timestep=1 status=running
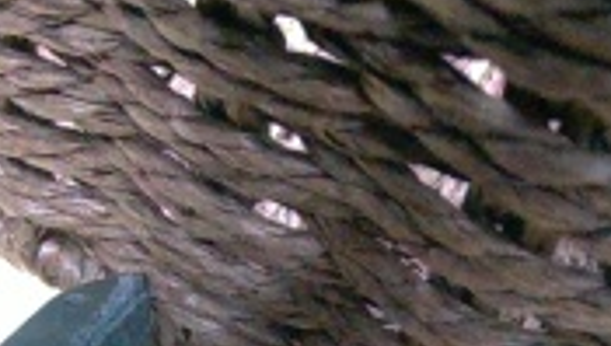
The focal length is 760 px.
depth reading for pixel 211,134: 7.6 cm
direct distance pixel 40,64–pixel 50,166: 1.7 cm
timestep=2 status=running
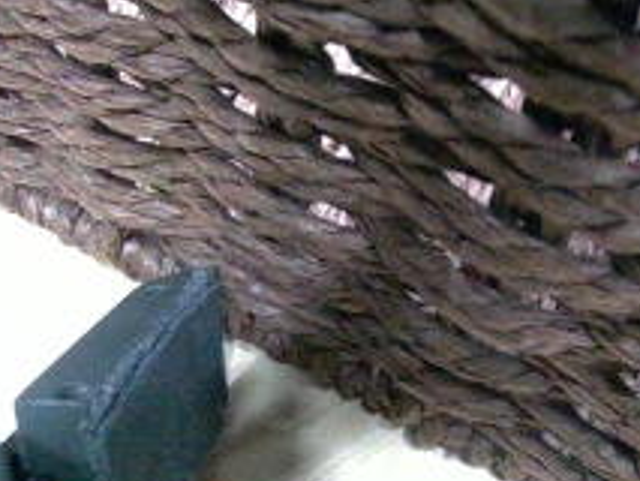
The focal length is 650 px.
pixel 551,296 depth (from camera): 6.0 cm
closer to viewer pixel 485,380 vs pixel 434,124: pixel 434,124
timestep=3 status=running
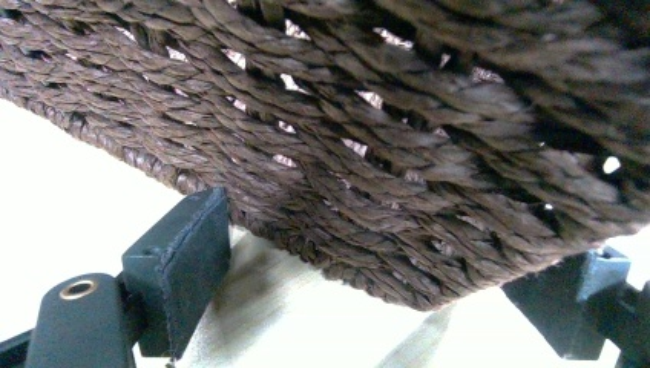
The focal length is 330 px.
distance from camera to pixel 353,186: 6.9 cm
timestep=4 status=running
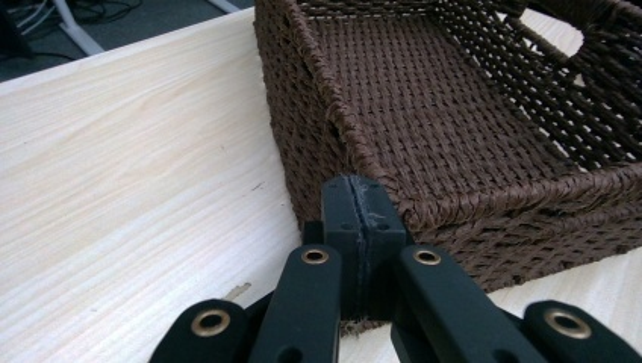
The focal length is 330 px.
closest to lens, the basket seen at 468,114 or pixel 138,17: the basket seen at 468,114
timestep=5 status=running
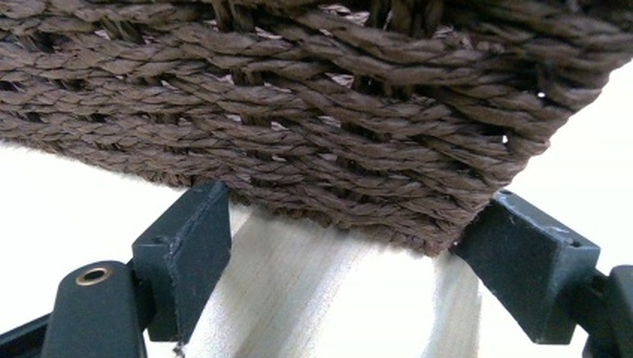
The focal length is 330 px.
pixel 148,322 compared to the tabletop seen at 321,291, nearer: pixel 148,322
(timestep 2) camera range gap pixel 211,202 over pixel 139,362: 2.3 cm
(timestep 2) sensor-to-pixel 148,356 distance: 7.0 cm
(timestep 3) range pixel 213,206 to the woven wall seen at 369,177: 4.0 cm
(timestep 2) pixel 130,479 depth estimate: 6.8 cm
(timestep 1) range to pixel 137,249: 9.7 cm
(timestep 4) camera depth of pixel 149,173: 25.5 cm
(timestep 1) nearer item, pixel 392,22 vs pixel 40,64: pixel 392,22
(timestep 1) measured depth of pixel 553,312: 5.9 cm
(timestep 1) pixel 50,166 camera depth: 9.9 cm
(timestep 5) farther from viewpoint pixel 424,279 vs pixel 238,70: pixel 424,279
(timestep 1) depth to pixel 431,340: 7.3 cm
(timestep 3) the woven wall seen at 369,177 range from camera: 6.1 cm
